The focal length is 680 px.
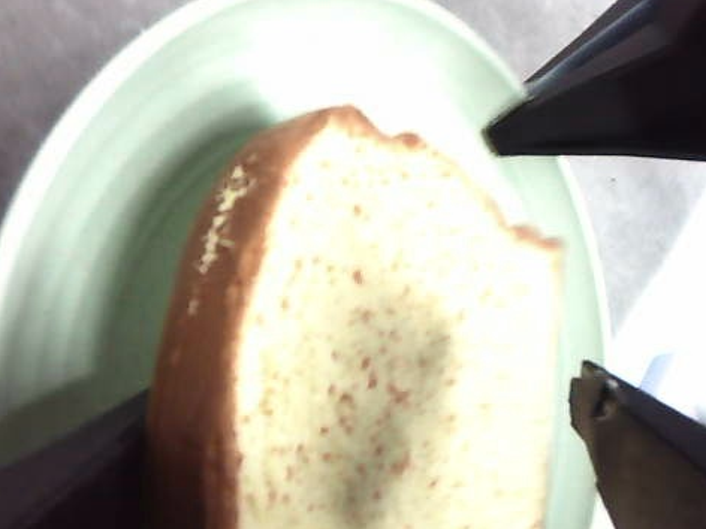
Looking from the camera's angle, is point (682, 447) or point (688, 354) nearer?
point (682, 447)

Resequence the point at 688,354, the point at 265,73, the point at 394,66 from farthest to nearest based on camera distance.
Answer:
the point at 688,354
the point at 394,66
the point at 265,73

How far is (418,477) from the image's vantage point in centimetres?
10.3

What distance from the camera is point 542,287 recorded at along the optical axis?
0.13 metres

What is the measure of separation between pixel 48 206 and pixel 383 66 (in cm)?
10.4

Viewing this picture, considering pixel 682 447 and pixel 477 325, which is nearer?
pixel 682 447

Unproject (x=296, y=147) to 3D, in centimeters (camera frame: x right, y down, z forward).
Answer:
(-0.8, -1.6, 9.5)

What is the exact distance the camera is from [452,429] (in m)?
0.11

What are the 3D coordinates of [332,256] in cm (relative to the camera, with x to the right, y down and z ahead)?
(-0.3, -0.1, 9.6)

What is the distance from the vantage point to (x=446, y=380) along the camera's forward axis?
110 millimetres

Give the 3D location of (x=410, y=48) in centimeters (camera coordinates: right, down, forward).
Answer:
(1.6, -6.1, 18.9)

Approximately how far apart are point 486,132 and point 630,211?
1.055 feet

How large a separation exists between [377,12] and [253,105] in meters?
0.04

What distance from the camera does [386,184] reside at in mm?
106

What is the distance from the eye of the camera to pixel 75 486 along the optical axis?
0.07 metres

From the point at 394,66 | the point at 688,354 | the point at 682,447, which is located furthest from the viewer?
the point at 688,354

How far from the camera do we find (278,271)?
89 mm

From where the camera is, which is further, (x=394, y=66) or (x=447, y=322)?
(x=394, y=66)

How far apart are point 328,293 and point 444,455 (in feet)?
0.11

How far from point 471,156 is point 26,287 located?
13.4cm

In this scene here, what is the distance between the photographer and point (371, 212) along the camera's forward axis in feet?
0.34

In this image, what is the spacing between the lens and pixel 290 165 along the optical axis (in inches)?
3.66
